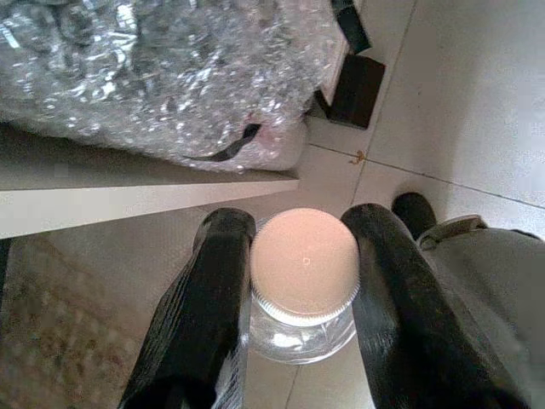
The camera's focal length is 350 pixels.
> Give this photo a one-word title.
Grasp
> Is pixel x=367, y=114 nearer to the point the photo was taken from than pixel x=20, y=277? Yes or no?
Yes
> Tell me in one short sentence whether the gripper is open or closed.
The gripper is closed around an object.
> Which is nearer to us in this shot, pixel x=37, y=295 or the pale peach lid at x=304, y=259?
pale peach lid at x=304, y=259
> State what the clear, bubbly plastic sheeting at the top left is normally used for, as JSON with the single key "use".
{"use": "cushioning and protecting items during shipping or storage"}
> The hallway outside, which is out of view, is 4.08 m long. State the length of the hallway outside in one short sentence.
The hallway outside is 4.08 m long.
